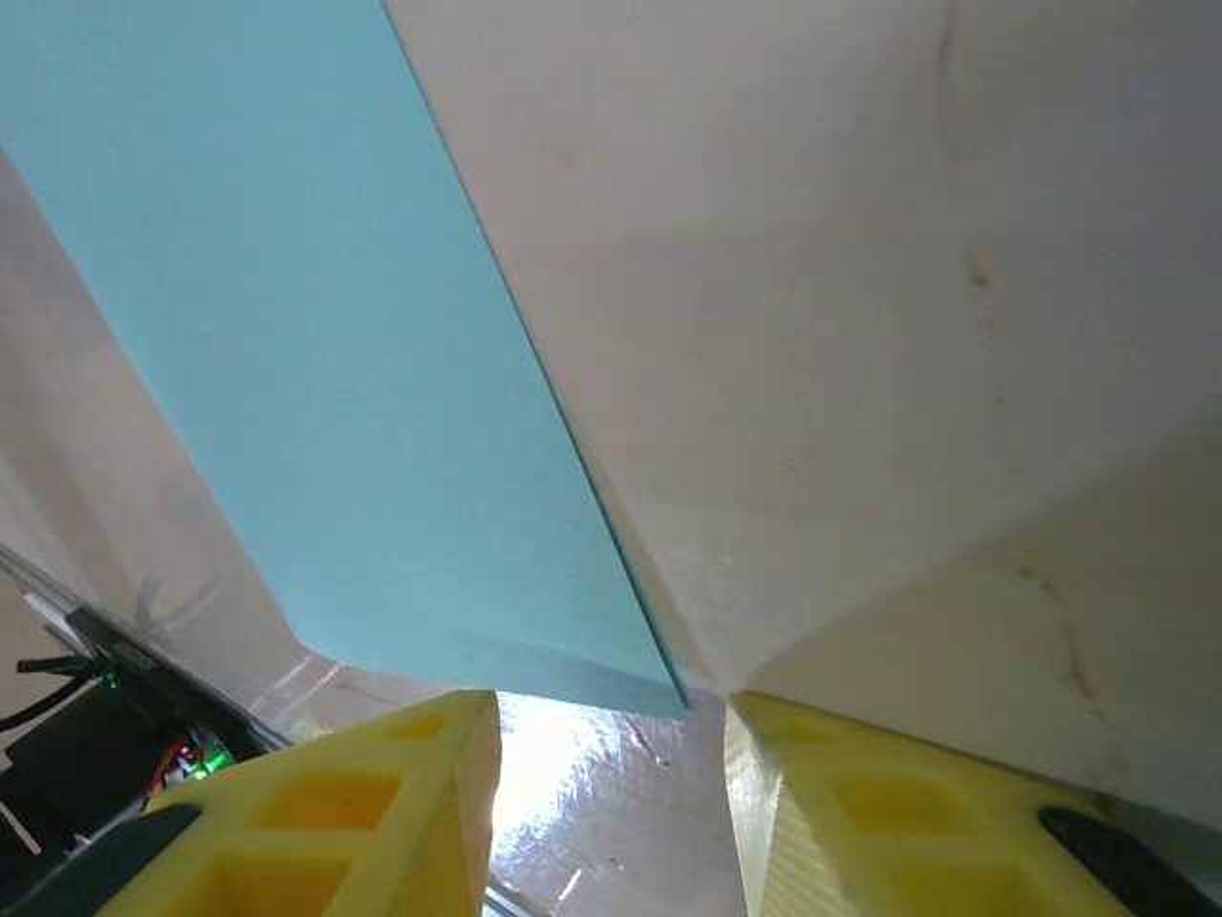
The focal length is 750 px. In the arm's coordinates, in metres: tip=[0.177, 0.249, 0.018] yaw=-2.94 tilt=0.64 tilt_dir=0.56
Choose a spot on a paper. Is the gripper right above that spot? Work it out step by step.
Paper: pixel (235, 167)
Where the gripper would land: (652, 683)
Gap right in the picture ≈ -0.062 m
Gap up in the picture ≈ 0.057 m
Picture right, in the arm's axes = (cos(yaw), sin(yaw)) = (cos(-2.94), sin(-2.94)) = (-0.980, -0.200)
Picture up, in the arm's axes = (-sin(yaw), cos(yaw)) = (0.200, -0.980)
Move = gap right × picture right + gap up × picture up = -0.062 × (-0.980, -0.200) + 0.057 × (0.200, -0.980) = (0.072, -0.043) m
New position = tip + move = (0.177, 0.249) + (0.072, -0.043) = (0.249, 0.206) m
Length of the move = √(0.072² + (-0.043)²) = 0.084 m
Lined up (within 0.02 m)? 0.084 ≥ 0.02, so no
